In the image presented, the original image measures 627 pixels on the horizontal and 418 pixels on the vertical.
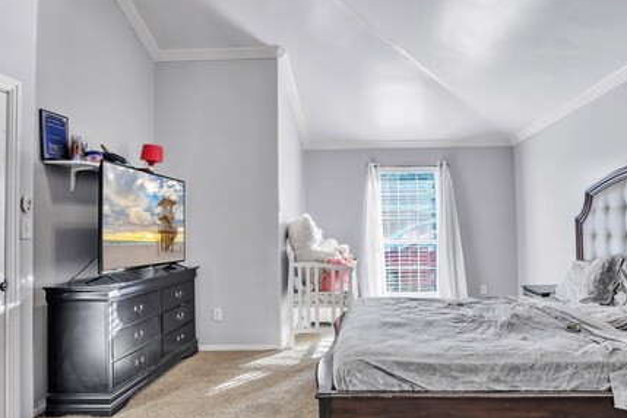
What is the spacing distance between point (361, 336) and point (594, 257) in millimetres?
2156

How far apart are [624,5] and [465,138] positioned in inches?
132

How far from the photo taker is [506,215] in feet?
18.1

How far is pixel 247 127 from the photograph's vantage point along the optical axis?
4129 mm

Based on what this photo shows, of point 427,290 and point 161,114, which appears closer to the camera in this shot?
point 161,114

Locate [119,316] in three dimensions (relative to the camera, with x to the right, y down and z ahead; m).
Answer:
(-1.20, 0.67, 2.83)

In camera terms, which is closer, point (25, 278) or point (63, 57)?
point (25, 278)

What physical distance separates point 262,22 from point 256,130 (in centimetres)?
93

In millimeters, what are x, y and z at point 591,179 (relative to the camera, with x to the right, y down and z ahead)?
(2166, -233, 3266)

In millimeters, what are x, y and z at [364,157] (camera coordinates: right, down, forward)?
(702, -697, 5857)

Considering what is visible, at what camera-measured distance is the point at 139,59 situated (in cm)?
396

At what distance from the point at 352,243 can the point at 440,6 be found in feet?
11.3

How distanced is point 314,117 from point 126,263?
296 cm

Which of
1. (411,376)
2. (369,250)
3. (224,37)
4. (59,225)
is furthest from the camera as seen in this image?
(369,250)

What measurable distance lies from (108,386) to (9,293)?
0.79m

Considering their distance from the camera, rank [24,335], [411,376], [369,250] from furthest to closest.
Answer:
[369,250]
[24,335]
[411,376]

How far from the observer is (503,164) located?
5.53m

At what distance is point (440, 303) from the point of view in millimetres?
2915

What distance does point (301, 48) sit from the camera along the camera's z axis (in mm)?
4098

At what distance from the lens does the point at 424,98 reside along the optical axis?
468cm

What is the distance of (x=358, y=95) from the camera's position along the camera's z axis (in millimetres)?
4708

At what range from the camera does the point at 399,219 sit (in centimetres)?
585

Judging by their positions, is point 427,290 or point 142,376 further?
point 427,290
